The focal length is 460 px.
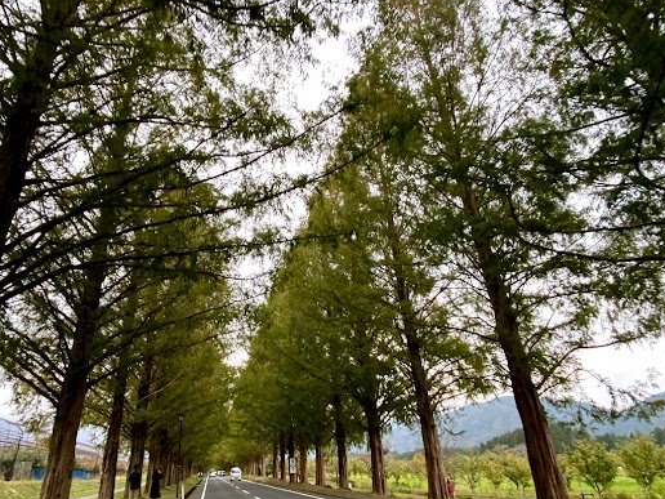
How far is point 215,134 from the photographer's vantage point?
6111 millimetres

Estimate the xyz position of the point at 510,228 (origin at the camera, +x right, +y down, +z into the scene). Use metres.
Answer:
(2.94, -0.32, 8.02)

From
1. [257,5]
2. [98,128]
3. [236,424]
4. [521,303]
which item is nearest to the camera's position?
[257,5]

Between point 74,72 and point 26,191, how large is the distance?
2746mm

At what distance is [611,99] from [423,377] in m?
13.2

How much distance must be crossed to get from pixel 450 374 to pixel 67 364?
40.5 feet

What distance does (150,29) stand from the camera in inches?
209

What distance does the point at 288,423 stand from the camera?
110ft

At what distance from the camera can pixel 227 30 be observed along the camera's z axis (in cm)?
460

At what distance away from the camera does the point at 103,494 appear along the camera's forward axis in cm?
1516

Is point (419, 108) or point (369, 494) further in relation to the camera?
point (369, 494)

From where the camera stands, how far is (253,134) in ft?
20.0

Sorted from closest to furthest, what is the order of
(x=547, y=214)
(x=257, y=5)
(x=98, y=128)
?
(x=257, y=5) < (x=98, y=128) < (x=547, y=214)

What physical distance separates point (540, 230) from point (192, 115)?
19.0 feet

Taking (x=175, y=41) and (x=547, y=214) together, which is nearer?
(x=175, y=41)

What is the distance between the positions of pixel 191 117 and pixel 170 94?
0.75 metres

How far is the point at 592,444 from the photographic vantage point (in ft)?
128

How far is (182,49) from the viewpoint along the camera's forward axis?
5.95 m

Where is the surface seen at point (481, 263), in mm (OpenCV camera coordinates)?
(3283, 350, 10636)

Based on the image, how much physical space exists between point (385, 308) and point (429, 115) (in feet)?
28.3

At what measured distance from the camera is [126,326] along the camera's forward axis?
11336 mm

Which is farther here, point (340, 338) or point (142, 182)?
point (340, 338)

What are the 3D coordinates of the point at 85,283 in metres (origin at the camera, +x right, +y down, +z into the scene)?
(-5.34, 0.73, 9.39)
